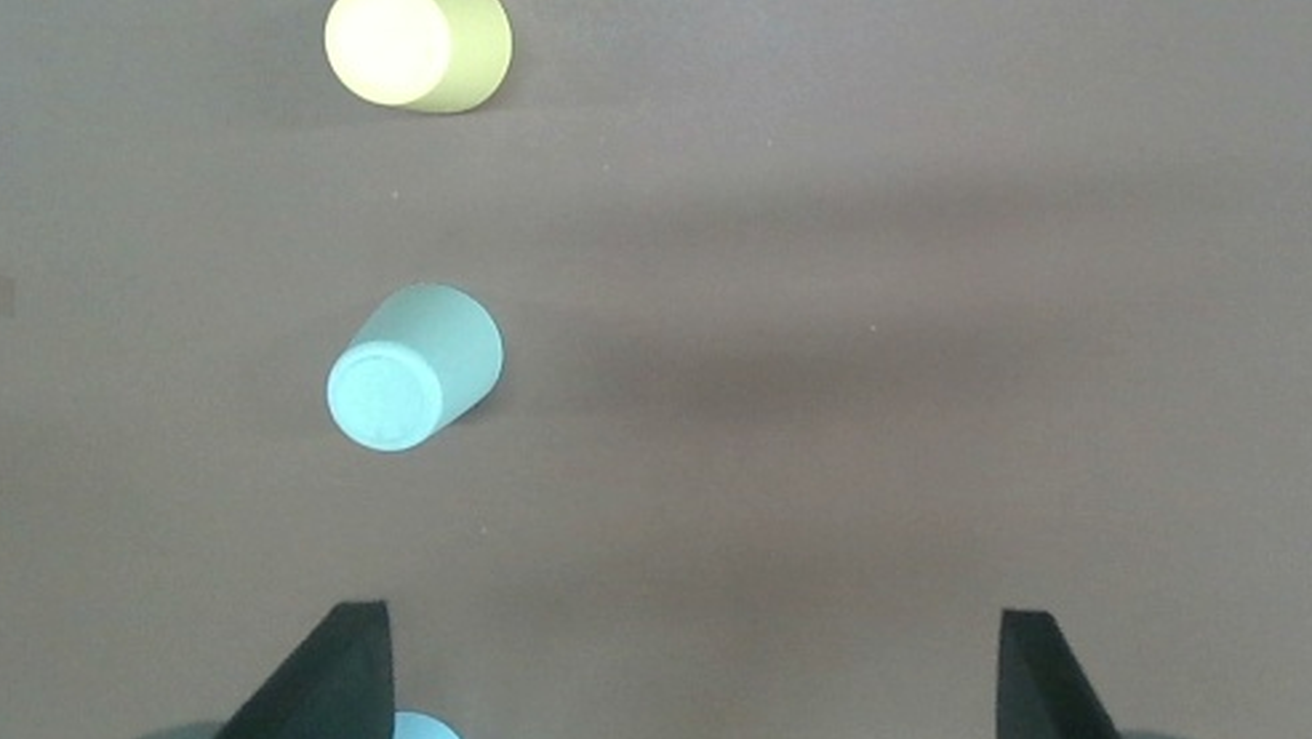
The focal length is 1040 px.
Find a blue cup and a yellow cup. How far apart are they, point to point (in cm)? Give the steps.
Blue cup: at (422, 361), depth ≈ 49.7 cm
Yellow cup: at (422, 38), depth ≈ 46.2 cm
Offset across the image ≈ 14.9 cm
Depth offset = 49.7 - 46.2 = 3.5 cm
Straight-line distance = √(offset across the image² + depth offset²) = √(14.9² + 3.5²) = 15.3 cm
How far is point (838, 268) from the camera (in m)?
0.571
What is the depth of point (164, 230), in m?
0.564
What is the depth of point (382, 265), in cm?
56.9
